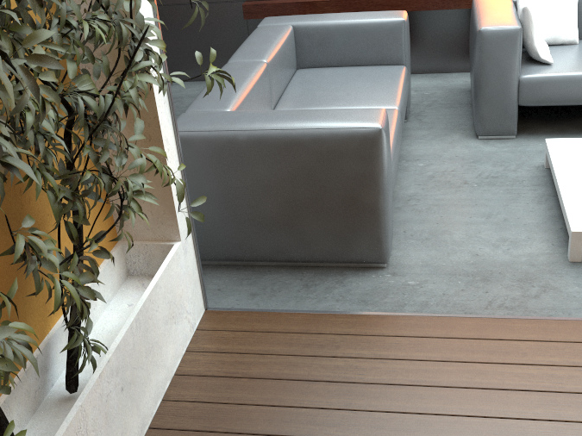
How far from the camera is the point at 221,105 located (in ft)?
11.1

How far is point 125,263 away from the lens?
9.59ft

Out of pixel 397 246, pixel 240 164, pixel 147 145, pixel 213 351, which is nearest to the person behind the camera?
pixel 147 145

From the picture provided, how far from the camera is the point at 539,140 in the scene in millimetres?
4362

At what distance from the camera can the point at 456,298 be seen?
120 inches

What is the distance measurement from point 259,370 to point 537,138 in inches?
97.0

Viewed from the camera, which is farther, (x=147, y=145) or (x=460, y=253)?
(x=460, y=253)

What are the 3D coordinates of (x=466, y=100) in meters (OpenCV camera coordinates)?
(1.17, -0.78, 5.06)

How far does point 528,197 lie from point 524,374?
4.49 feet

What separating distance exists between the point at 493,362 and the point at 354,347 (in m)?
0.50

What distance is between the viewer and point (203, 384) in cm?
272

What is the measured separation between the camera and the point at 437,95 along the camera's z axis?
5201 millimetres

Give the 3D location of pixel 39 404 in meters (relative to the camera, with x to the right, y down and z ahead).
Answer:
(-0.76, 0.56, 2.32)

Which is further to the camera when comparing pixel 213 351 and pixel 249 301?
pixel 249 301

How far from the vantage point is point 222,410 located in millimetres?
2590

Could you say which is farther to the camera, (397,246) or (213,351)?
(397,246)

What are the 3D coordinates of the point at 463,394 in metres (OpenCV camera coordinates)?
(0.57, 0.59, 2.55)

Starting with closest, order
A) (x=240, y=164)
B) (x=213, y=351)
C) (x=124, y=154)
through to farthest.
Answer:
(x=124, y=154) < (x=213, y=351) < (x=240, y=164)

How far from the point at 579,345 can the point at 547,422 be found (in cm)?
42

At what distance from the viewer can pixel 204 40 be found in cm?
583

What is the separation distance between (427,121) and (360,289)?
75.8 inches

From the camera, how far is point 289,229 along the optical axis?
3.27 m

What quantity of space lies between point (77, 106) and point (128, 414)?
996 mm
